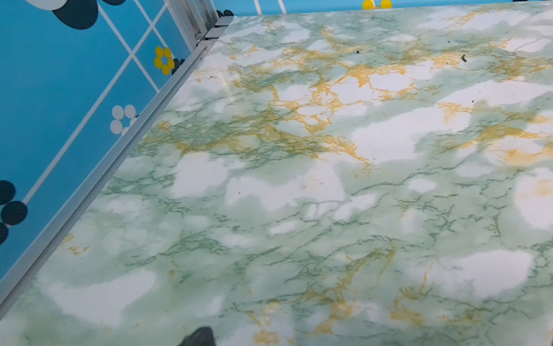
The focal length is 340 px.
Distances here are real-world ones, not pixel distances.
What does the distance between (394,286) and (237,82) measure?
243 millimetres

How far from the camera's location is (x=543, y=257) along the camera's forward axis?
156 millimetres

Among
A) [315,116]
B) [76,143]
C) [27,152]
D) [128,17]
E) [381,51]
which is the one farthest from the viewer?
[128,17]

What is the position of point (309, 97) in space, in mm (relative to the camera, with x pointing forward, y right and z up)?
(304, 31, 63)

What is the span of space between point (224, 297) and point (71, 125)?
0.836 feet

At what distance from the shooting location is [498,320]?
0.15 metres

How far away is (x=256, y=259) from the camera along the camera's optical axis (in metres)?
0.22

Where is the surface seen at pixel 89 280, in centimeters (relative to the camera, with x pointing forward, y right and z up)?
(25.4, -10.4, -5.8)

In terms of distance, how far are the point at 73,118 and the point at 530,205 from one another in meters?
0.40

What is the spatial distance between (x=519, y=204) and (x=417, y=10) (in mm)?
254

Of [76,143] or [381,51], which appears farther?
[76,143]

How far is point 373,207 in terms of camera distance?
0.699 ft

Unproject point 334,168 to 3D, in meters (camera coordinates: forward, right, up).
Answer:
(0.244, 0.043, 0.004)

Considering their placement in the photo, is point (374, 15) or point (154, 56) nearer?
point (374, 15)

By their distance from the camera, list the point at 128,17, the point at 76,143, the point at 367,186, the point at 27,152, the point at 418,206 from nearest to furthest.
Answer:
1. the point at 418,206
2. the point at 367,186
3. the point at 27,152
4. the point at 76,143
5. the point at 128,17

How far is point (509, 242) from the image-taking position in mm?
167

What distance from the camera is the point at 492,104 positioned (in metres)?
0.23

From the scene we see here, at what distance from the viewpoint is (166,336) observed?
0.21 m

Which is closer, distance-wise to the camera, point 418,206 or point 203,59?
point 418,206

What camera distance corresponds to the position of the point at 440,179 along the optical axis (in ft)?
0.68

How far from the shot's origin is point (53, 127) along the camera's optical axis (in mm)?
373

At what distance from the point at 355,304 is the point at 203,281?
0.09 m

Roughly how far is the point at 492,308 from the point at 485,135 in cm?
11.7
